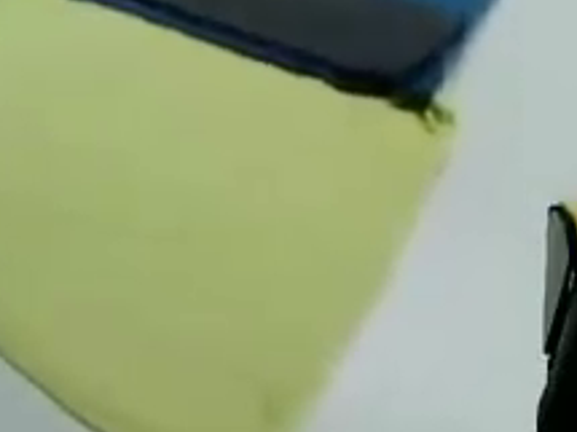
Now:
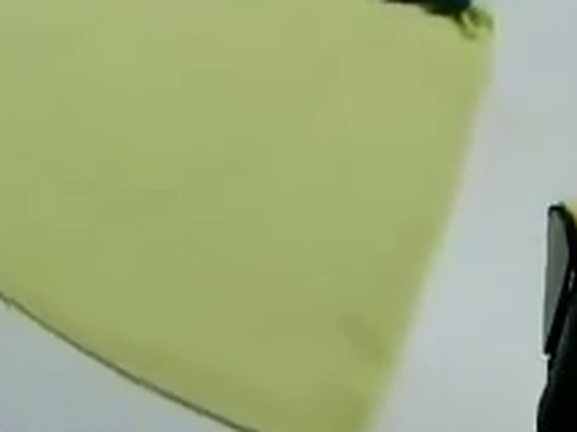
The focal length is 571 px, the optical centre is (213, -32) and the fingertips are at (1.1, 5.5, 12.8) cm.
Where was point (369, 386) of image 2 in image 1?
out of view
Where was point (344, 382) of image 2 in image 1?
out of view
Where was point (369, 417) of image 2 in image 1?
out of view
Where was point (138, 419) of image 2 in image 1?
out of view
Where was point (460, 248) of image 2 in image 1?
[378, 334]
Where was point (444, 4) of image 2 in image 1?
[409, 98]
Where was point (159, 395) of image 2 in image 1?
out of view
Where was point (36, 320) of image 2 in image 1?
[7, 361]
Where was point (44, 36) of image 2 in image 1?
[42, 111]
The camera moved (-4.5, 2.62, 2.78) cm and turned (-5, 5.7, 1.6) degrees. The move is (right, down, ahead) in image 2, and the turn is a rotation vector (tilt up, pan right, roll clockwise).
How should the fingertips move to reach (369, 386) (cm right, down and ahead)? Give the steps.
In image 1: out of view, so can't triangulate
Depth by eye ~ 15.2 cm
Right of the camera ~ 5.4 cm
Down from the camera ~ 14.5 cm
Offset = (right, down, depth) - fingertips = (5.4, 14.5, 15.2) - (1.1, 5.5, 12.8) = (4.3, 9.0, 2.4) cm
Is that point where the fingertips would close? no
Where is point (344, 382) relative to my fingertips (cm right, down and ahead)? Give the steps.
In image 1: out of view, so can't triangulate
Depth by eye ~ 15.4 cm
Right of the camera ~ 4.5 cm
Down from the camera ~ 14.2 cm
Offset = (right, down, depth) - fingertips = (4.5, 14.2, 15.4) - (1.1, 5.5, 12.8) = (3.4, 8.7, 2.6) cm
Is that point where the fingertips would close? no
